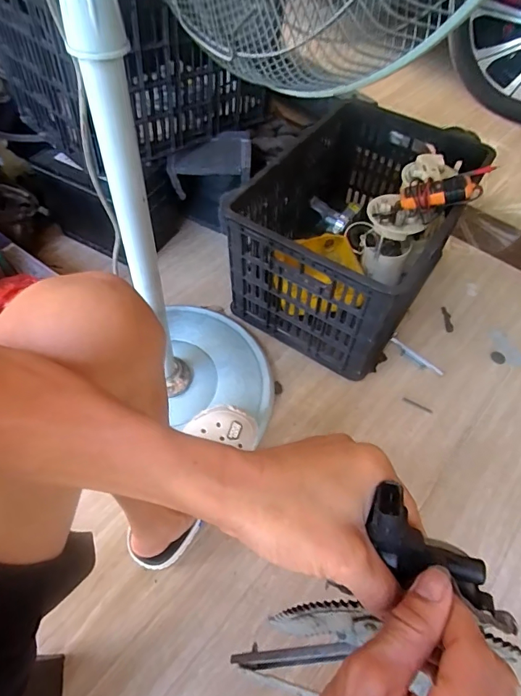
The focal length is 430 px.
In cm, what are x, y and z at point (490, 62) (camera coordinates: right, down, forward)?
(70.7, -87.6, 131.4)

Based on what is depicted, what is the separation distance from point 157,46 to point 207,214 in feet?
1.292

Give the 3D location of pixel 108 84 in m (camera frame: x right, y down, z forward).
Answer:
(-0.125, -0.216, 0.352)

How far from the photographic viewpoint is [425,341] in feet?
2.968

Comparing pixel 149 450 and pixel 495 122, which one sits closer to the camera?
pixel 149 450

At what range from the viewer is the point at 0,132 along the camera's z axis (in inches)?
33.82

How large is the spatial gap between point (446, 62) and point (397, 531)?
194.1cm

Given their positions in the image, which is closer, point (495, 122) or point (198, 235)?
point (198, 235)

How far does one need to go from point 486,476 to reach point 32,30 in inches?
39.53

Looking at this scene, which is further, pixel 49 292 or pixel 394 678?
pixel 49 292

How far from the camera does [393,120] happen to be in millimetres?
888

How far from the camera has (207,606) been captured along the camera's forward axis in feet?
2.038

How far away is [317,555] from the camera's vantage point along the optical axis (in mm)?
215

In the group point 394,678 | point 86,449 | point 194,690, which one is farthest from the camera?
point 194,690

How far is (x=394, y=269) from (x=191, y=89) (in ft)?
1.743

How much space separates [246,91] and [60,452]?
34.78 inches

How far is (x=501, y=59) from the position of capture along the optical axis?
1296mm

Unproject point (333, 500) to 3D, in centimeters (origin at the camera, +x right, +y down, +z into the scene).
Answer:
(3.8, 7.9, 22.1)

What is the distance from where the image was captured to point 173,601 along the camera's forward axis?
2.037 ft

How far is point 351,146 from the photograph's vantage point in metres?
0.972

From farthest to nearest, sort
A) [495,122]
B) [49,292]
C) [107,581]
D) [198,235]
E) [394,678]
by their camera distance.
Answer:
[495,122]
[198,235]
[107,581]
[49,292]
[394,678]

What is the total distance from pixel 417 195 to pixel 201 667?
2.648ft

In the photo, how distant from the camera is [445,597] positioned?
0.215m
